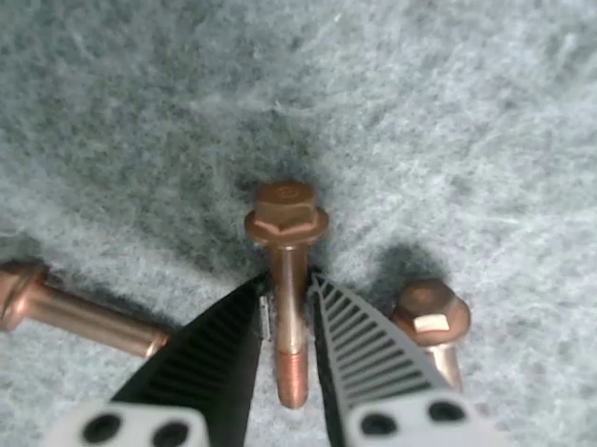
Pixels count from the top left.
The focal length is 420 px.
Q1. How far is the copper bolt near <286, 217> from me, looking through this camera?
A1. 0.089 m, roughly.

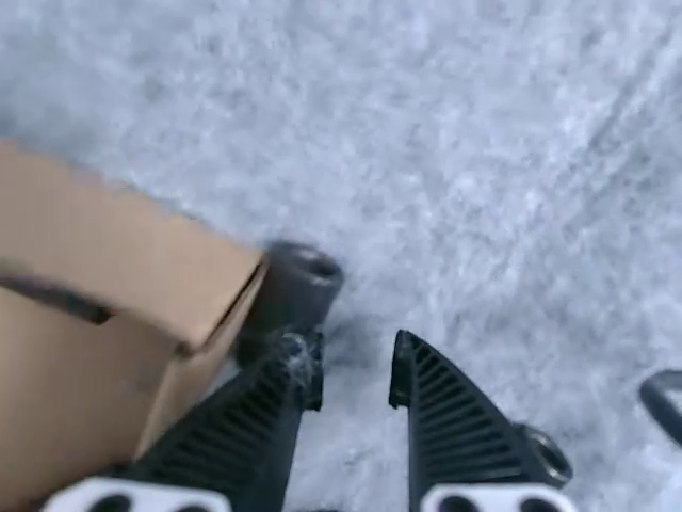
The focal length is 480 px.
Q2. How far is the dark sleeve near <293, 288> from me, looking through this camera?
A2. 0.122 m, roughly.

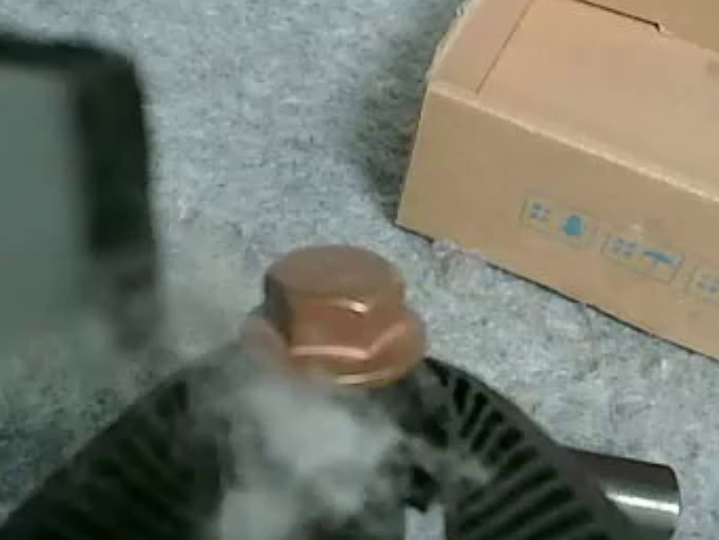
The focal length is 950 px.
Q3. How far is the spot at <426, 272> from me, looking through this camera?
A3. 0.264 m, roughly.

